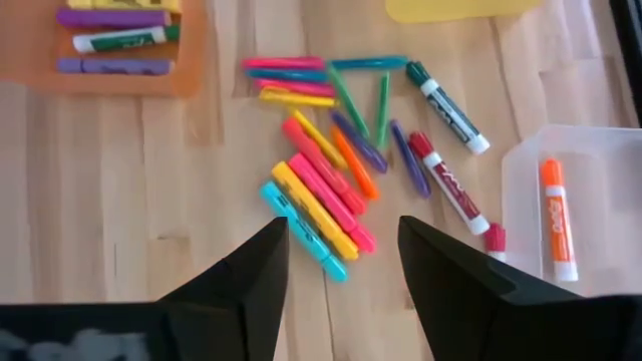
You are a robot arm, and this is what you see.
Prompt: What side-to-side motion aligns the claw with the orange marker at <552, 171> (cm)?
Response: right by 22 centimetres

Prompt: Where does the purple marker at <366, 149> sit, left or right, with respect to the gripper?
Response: right

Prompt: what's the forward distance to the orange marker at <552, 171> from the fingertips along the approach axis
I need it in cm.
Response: ~21 centimetres

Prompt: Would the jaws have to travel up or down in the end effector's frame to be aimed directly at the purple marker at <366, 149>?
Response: down

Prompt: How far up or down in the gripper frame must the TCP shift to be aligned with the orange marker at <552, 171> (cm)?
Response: down by 5 centimetres

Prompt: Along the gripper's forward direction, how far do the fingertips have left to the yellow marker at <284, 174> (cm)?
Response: ~21 centimetres

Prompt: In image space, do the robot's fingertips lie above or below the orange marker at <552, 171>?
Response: below

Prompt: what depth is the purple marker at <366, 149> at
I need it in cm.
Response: ~34 centimetres

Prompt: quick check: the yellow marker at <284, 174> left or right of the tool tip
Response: left

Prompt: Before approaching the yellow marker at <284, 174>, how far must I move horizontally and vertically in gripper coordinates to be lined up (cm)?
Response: left by 4 centimetres, down by 6 centimetres

